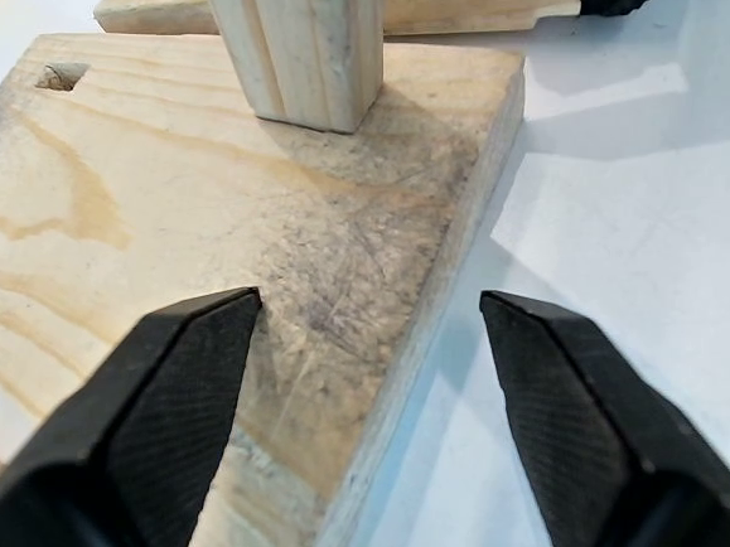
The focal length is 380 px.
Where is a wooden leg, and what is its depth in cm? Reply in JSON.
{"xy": [295, 6], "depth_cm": 9.0}
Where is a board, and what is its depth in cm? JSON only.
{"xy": [124, 187], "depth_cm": 13.1}
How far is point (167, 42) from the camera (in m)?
0.160
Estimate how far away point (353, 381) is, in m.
0.085
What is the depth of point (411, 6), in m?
0.154
